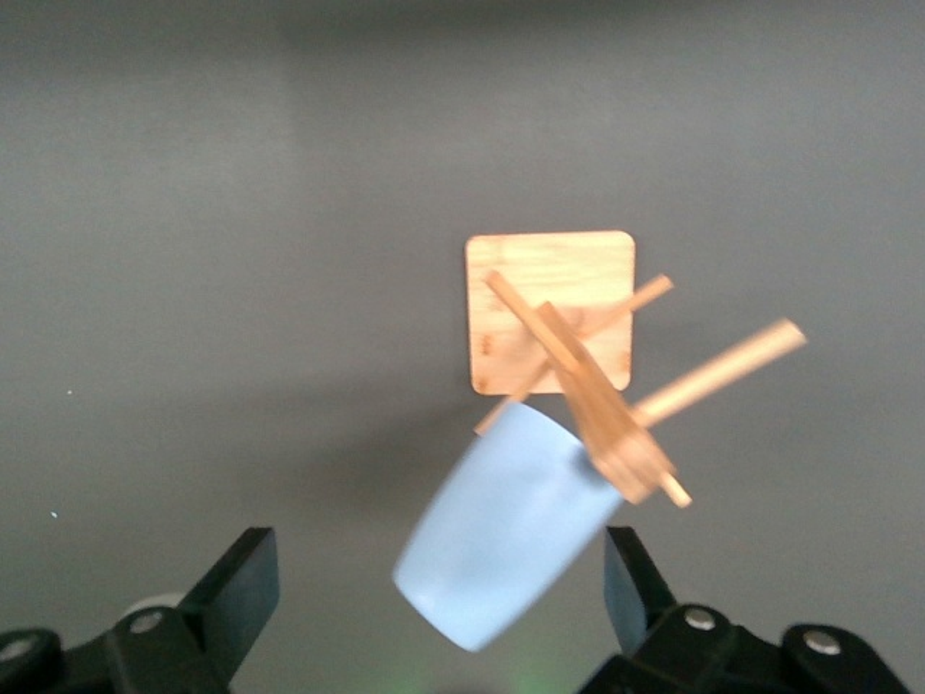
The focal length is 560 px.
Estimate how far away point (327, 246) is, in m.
0.556
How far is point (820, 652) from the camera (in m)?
0.093
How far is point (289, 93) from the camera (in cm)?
52.3
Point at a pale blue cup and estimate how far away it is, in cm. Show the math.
Position in the image: (525, 499)
Opposite edges: (424, 616), (576, 440)
Size in pixels = √((576 - 424)² + (616 - 440)²) = 233 px
Real size ≈ 10.6 cm
Depth = focal length × real size / size in pixels = 560 × 10.6 / 233 = 25.5 cm
